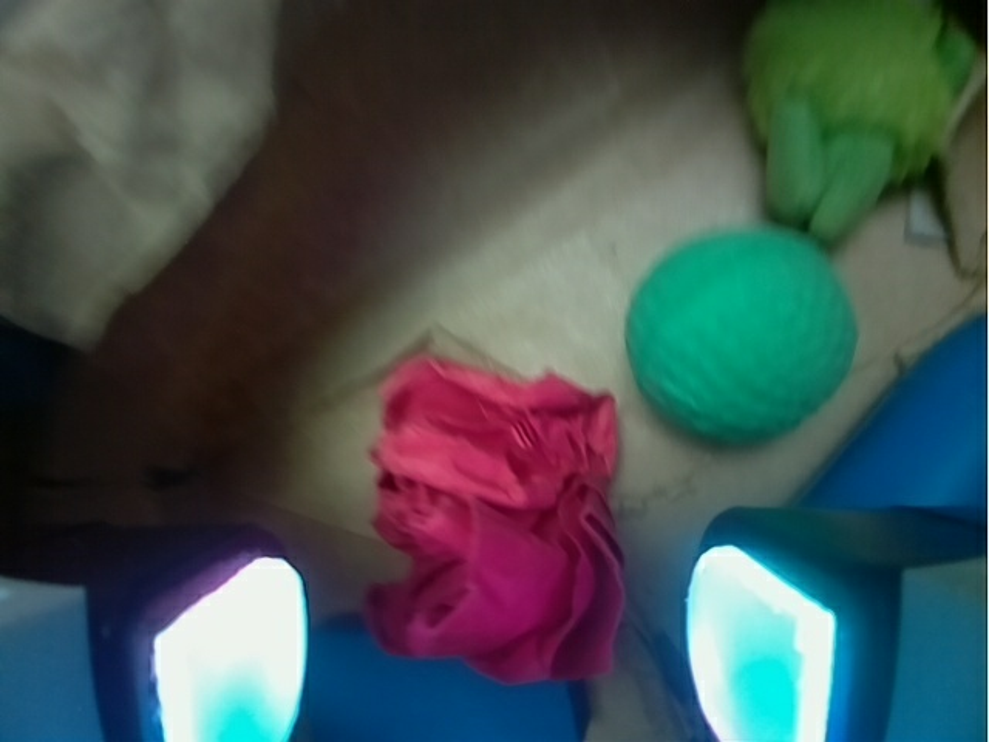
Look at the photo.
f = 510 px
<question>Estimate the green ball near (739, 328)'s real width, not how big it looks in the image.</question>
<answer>about 38 millimetres</answer>
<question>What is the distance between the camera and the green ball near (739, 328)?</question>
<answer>about 82 millimetres</answer>
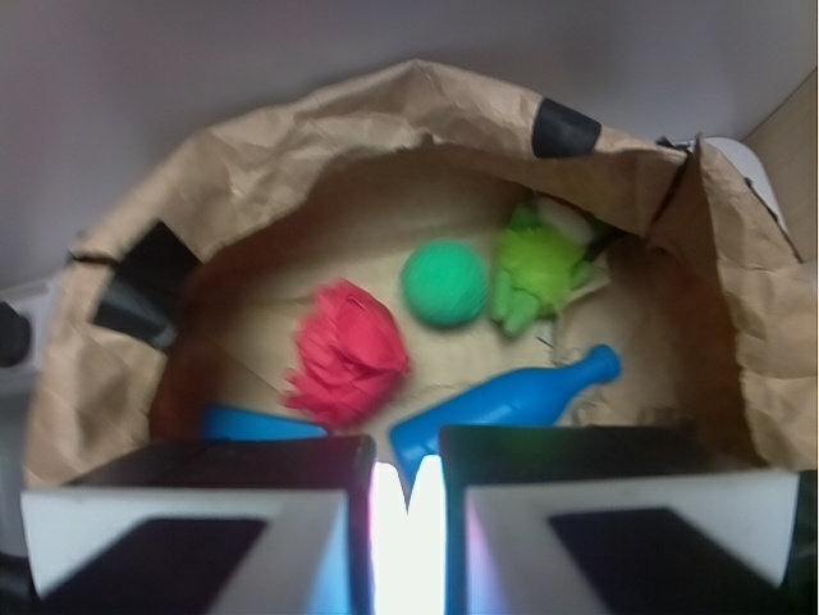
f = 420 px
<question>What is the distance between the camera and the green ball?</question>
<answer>about 187 millimetres</answer>
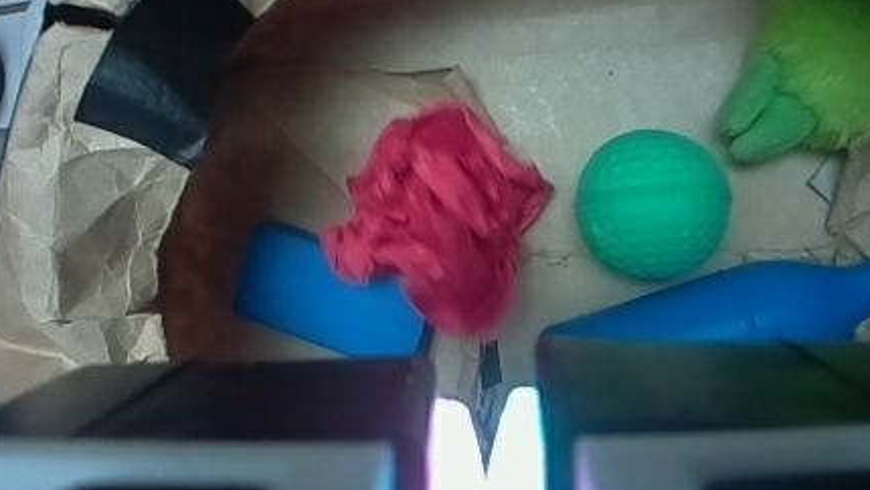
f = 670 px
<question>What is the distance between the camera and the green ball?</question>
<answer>about 164 millimetres</answer>
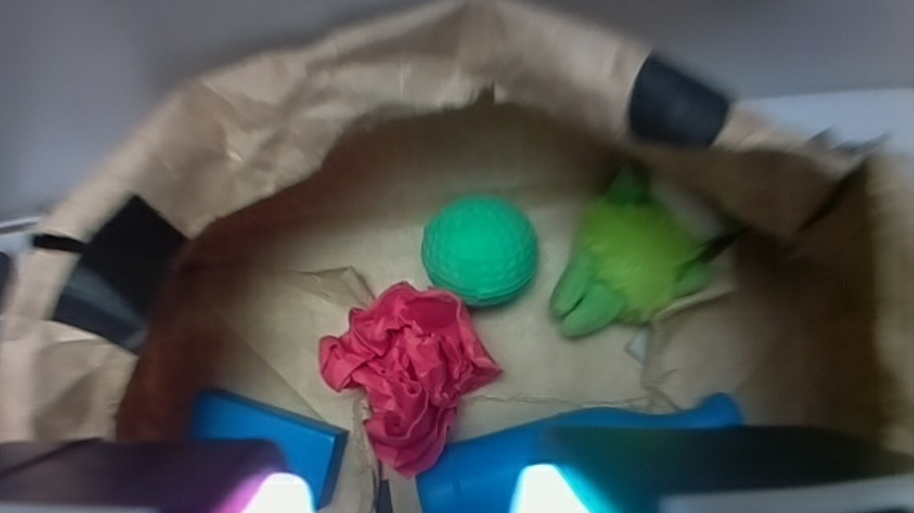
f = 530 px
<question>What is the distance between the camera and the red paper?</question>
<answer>about 172 millimetres</answer>
